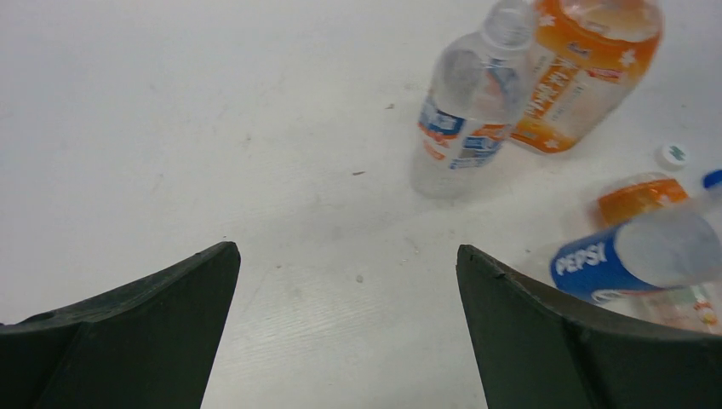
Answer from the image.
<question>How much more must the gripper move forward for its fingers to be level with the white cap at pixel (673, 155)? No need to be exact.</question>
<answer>I'd say 21 centimetres.</answer>
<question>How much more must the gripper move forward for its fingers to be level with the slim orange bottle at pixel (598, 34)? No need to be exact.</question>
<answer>I'd say 19 centimetres.</answer>
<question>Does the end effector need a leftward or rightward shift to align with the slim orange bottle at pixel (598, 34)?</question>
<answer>Easy: right.</answer>
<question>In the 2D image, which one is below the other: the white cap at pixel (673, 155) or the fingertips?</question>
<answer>In the 2D image, the fingertips are below the white cap at pixel (673, 155).</answer>
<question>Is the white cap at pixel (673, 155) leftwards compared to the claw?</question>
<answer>No.</answer>
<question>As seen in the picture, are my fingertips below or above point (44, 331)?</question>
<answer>In the picture, the fingertips are above point (44, 331).</answer>
